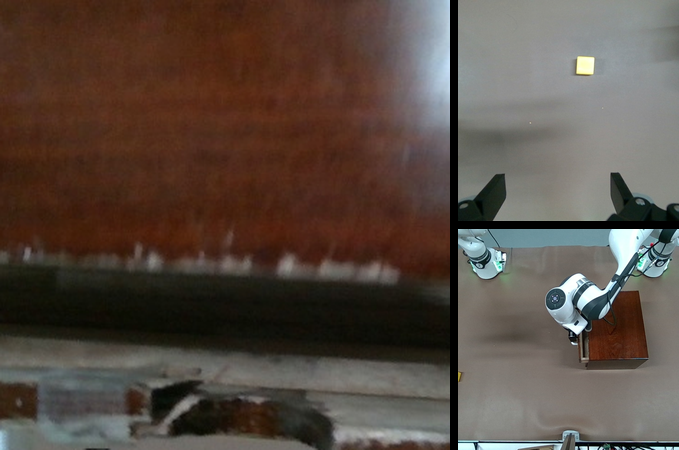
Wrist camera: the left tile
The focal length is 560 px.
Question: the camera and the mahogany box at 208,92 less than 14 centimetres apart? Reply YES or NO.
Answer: YES

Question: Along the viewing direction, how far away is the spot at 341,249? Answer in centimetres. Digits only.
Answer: 9.4

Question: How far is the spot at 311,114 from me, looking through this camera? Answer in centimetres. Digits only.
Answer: 9.8

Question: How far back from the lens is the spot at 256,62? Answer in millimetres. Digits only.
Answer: 102

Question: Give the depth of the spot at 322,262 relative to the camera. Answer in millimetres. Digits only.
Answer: 95

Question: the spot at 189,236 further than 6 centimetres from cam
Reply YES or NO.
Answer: YES

